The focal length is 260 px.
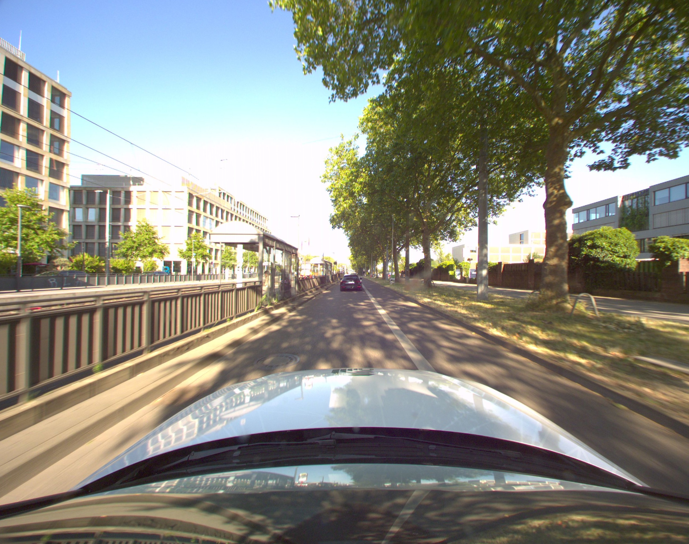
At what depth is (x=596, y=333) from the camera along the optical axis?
583cm

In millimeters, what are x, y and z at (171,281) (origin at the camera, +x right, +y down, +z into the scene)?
(-17782, 1077, 25707)

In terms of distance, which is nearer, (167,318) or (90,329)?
(90,329)

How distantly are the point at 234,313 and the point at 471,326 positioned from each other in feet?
20.2

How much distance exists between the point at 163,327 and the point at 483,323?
23.4 feet

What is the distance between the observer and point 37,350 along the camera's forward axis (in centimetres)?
254

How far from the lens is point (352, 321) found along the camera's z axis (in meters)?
8.02

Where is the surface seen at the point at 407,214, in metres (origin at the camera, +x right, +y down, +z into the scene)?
(5.82, -5.50, 25.70)

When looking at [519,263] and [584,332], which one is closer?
[584,332]

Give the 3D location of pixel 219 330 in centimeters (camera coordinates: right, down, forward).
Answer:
(-290, 132, 576)

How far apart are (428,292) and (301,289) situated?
8433 millimetres

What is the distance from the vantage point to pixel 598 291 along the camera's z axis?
15774mm

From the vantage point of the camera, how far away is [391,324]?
7.41m

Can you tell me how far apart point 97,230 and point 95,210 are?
432 cm

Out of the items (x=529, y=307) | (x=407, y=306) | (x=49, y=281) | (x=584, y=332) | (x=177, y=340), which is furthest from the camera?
(x=49, y=281)

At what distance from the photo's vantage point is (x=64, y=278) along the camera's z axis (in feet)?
53.2

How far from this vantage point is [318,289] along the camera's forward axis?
21165 mm

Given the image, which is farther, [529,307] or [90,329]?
[529,307]

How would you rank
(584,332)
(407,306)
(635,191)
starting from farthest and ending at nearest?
1. (635,191)
2. (407,306)
3. (584,332)

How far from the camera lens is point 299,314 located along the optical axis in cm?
947

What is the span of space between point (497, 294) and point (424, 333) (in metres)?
11.6

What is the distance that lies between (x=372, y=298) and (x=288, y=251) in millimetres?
5475

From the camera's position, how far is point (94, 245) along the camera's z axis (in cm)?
5543
